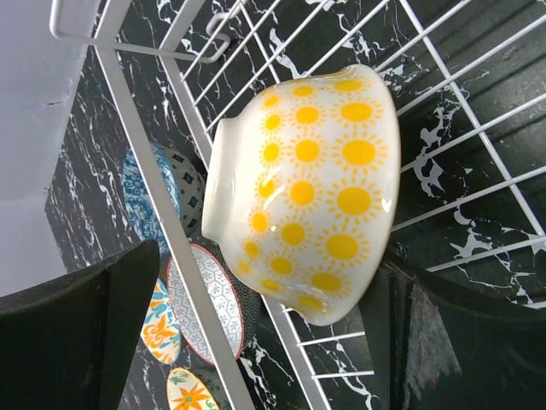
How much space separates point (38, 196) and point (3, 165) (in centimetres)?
18.0

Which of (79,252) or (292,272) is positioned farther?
(79,252)

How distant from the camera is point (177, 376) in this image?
1.293 feet

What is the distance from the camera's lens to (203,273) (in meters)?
0.338

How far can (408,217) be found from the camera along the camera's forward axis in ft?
0.728

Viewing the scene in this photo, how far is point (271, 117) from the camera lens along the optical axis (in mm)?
121

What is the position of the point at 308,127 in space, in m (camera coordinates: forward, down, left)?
(0.114, -0.027, -0.012)

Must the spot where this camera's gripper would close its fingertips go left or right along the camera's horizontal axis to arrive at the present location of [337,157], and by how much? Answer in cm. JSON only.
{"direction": "right", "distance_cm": 2.9}

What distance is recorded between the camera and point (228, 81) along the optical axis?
31.6 centimetres

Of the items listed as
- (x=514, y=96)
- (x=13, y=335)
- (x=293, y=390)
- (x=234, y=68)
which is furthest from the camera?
(x=293, y=390)

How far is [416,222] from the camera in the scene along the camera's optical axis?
21.8 cm

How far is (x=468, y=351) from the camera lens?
2.59 inches

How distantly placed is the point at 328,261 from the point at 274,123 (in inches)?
2.05

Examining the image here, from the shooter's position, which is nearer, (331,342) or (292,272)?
(292,272)

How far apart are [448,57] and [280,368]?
0.304 metres

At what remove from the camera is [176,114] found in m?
0.383

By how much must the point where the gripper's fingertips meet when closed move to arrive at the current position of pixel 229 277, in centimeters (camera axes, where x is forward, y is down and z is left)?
(12.8, 4.0, 2.8)

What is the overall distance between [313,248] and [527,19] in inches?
6.34

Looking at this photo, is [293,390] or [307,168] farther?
[293,390]

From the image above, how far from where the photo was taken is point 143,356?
587 millimetres

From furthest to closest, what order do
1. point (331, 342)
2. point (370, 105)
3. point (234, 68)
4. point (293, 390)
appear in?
point (293, 390) → point (234, 68) → point (331, 342) → point (370, 105)

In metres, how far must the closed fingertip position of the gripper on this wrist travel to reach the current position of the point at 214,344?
0.098

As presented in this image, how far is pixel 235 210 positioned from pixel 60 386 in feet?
0.240

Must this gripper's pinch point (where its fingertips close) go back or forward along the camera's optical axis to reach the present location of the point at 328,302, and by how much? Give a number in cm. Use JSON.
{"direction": "back", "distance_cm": 2.7}

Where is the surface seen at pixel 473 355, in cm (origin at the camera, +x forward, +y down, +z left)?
(6.4, 2.9, -3.9)

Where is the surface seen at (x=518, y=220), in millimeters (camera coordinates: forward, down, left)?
(180, 7, -133)

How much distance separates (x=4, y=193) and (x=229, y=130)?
0.913 meters
